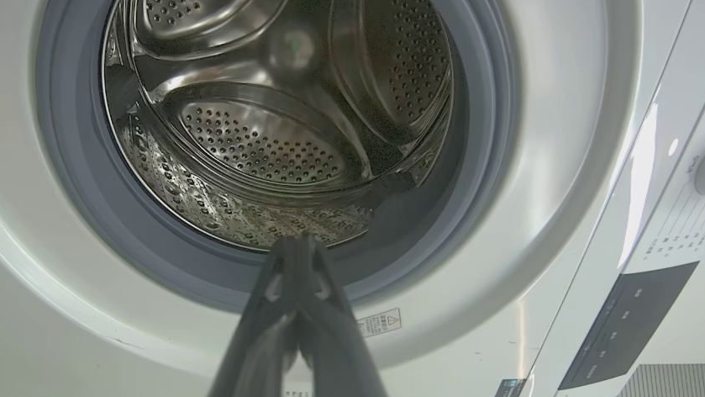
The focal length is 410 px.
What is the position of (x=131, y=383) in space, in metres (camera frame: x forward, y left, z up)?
(0.393, 0.227, -0.191)

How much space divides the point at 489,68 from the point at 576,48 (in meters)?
0.056

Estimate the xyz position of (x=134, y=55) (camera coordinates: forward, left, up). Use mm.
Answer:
(620, 337, 222)

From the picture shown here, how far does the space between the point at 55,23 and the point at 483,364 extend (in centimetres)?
44.6

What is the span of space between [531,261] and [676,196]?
11.1 centimetres

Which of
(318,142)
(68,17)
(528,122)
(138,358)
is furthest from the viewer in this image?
(318,142)

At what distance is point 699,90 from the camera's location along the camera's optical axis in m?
0.289

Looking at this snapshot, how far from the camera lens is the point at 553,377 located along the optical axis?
42.2 cm

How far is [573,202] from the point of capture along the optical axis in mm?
327

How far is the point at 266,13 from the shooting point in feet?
1.985

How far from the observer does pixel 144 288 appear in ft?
1.184

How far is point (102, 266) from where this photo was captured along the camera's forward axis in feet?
1.138

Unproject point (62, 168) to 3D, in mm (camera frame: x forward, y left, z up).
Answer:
(299, 224, 24)

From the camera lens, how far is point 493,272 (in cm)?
36.6

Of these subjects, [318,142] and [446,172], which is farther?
[318,142]

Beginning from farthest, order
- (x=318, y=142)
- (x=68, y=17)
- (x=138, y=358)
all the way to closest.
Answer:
(x=318, y=142), (x=138, y=358), (x=68, y=17)

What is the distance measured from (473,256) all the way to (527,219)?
0.052m

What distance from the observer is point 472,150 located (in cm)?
31.2

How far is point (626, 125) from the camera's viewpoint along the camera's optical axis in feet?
0.965

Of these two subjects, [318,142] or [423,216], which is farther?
[318,142]

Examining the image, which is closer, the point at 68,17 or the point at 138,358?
the point at 68,17

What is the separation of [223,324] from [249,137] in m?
0.391

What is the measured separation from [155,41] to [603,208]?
2.021 ft
